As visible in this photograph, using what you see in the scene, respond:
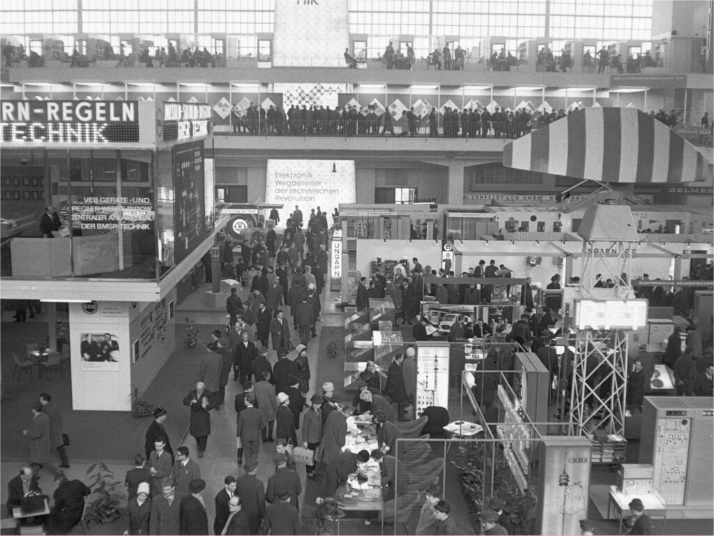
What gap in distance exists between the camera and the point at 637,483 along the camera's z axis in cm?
1230

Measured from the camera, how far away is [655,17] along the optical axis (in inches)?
1697

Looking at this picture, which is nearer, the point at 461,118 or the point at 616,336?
the point at 616,336

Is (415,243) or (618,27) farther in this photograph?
(618,27)

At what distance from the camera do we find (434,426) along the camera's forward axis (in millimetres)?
13789

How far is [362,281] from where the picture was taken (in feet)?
78.7

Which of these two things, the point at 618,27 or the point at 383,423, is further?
the point at 618,27

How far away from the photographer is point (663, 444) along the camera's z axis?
490 inches

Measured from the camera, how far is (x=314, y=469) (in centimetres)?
1341

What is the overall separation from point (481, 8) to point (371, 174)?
10970 millimetres

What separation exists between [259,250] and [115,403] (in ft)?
42.3

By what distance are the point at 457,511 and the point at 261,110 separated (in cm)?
2787

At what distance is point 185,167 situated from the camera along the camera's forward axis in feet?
59.5

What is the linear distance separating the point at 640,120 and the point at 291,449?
728 cm

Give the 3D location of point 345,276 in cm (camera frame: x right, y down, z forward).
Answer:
(-35, 24, 2500)

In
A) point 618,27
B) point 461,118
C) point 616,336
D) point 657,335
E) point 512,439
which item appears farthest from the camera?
point 618,27

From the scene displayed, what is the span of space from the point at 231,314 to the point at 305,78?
20.4 m

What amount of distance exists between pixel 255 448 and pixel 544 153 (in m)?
6.51

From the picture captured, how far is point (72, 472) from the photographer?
13367 mm

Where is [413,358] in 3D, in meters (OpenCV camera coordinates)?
(1.09, 1.75, 16.11)

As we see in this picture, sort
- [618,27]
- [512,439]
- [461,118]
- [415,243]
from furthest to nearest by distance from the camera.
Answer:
[618,27] → [461,118] → [415,243] → [512,439]

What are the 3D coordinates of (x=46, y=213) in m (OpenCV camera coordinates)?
(-6.41, -1.13, 17.14)

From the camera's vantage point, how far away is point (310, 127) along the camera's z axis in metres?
36.6
